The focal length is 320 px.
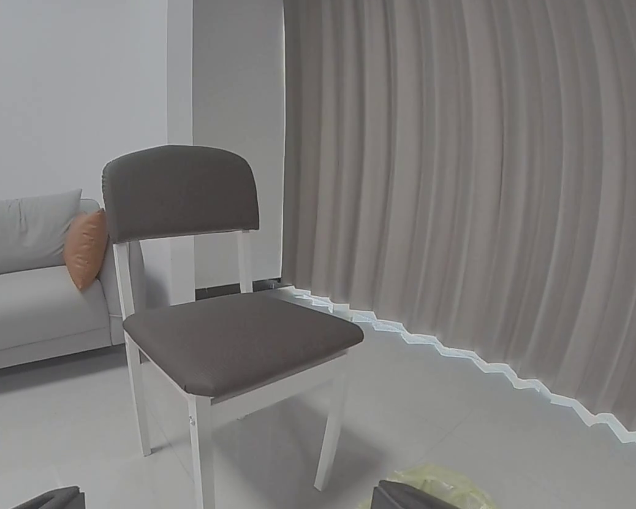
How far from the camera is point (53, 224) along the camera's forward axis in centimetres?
119.0

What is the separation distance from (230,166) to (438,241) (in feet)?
4.33

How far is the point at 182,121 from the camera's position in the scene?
1.24 m

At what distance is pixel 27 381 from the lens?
85.2cm

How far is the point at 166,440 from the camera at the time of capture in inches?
29.19

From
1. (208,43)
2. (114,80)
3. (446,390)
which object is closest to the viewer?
(446,390)

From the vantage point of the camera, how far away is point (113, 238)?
1.900 ft

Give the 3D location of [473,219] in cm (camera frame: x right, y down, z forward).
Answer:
(77.3, -19.5, 160.9)

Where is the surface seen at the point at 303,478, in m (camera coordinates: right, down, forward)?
(-0.007, 0.570, 0.702)

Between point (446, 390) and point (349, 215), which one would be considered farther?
point (349, 215)

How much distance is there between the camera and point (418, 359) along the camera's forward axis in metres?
1.56

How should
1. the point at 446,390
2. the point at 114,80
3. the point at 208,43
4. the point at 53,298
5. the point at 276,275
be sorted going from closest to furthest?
the point at 53,298 → the point at 446,390 → the point at 114,80 → the point at 208,43 → the point at 276,275

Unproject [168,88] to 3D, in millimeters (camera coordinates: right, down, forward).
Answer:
(-557, -715, 1178)

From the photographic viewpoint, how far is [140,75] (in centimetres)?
130.1

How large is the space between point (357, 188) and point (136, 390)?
1811mm

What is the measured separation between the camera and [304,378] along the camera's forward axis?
0.53m

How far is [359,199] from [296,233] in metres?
0.62

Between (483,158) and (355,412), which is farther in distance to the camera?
(483,158)

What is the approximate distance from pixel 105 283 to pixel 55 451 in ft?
2.14

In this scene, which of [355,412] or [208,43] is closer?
[355,412]

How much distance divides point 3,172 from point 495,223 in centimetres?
256.3

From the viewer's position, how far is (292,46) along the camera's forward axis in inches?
94.87

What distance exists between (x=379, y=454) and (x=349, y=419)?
18.4cm
